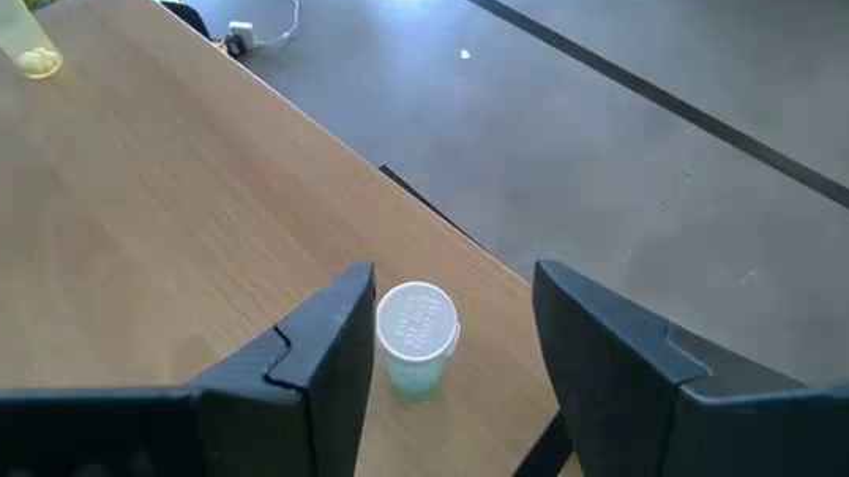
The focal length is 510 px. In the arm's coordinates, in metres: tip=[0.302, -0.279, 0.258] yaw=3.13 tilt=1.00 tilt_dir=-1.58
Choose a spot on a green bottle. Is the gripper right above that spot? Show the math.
Green bottle: at (415, 335)
Where the gripper would land: (441, 414)
Gap right in the image ≈ -0.010 m
Gap up in the image ≈ 0.009 m
Image right, in the arm's axes = (cos(yaw), sin(yaw)) = (cos(3.13), sin(3.13)) = (-1.000, 0.012)
Image up, in the arm's axes = (-sin(yaw), cos(yaw)) = (-0.012, -1.000)
Move = gap right × image right + gap up × image up = -0.010 × (-1.000, 0.012) + 0.009 × (-0.012, -1.000) = (0.010, -0.009) m
New position = tip + move = (0.302, -0.279) + (0.010, -0.009) = (0.312, -0.288) m
Length of the move = √(0.010² + (-0.009)²) = 0.013 m
Lined up (within 0.02 m)? 0.013 < 0.02, so yes
